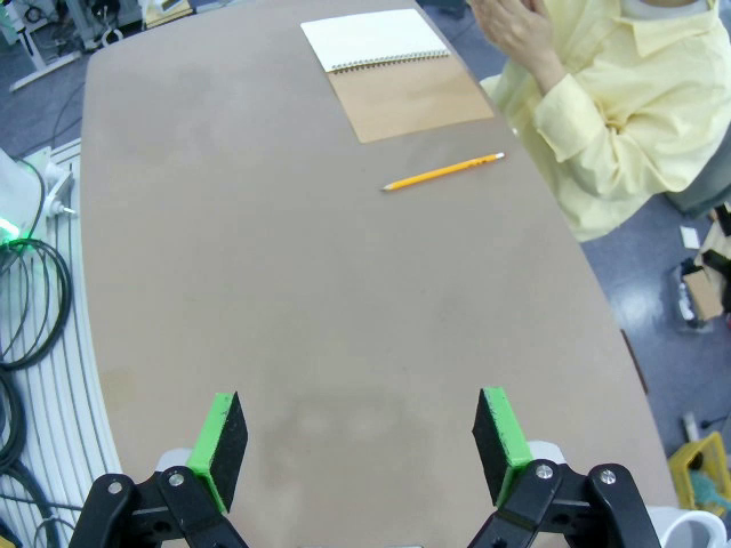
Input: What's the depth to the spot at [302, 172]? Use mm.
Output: 483 mm
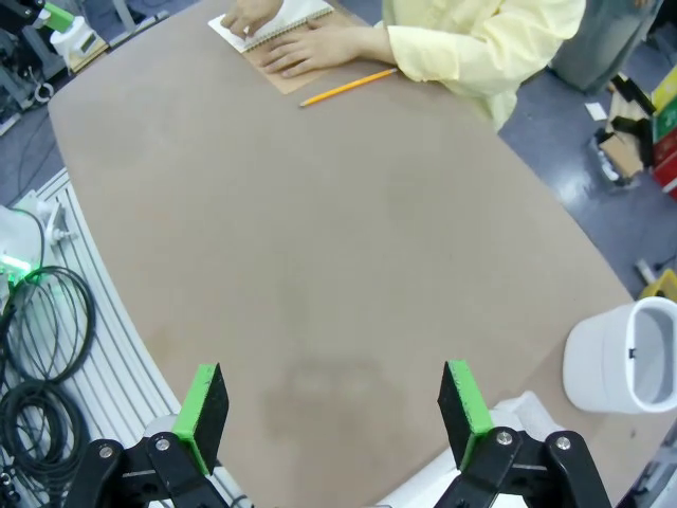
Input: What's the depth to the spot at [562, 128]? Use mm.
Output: 1691 mm
